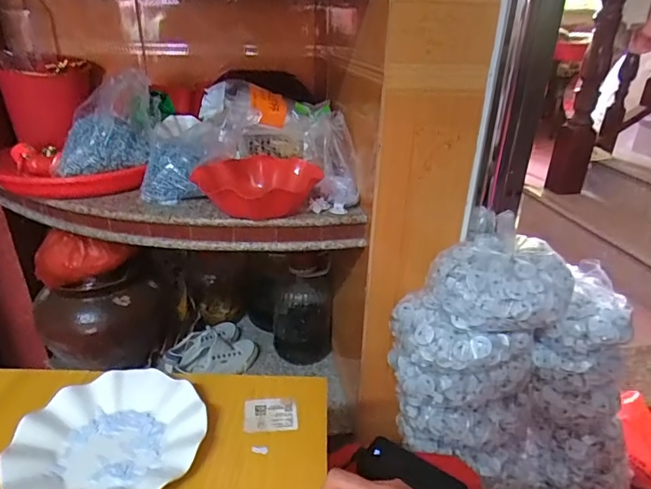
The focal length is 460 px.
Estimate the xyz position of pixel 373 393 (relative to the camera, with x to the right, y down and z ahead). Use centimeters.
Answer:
(10.2, 32.1, 98.6)

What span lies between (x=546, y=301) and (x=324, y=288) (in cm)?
61.5

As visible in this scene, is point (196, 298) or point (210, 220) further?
point (196, 298)

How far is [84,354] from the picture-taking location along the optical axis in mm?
1103

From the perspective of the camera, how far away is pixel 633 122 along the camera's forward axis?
6.645 feet

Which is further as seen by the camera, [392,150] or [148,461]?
[392,150]

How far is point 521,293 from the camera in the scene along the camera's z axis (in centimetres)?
69.7

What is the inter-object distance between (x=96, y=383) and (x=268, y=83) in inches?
34.89

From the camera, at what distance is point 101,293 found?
1112 mm

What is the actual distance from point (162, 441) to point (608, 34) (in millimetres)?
2107

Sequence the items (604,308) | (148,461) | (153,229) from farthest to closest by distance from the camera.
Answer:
(153,229) > (604,308) > (148,461)

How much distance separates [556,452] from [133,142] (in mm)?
1038

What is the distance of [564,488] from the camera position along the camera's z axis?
88.8 centimetres

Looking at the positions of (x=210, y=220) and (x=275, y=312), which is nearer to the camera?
(x=210, y=220)

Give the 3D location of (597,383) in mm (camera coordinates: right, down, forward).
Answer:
(468, 239, 787)

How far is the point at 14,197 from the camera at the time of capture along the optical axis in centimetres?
95.1

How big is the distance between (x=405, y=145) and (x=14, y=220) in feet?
2.993

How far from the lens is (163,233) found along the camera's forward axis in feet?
2.777

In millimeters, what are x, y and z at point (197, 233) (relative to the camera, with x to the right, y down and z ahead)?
(-231, -19, 839)

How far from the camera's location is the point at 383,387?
0.975 meters

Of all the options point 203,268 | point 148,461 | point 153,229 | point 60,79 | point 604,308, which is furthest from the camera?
point 203,268

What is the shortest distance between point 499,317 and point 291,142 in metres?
0.551

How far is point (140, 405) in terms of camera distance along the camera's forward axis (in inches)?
20.45
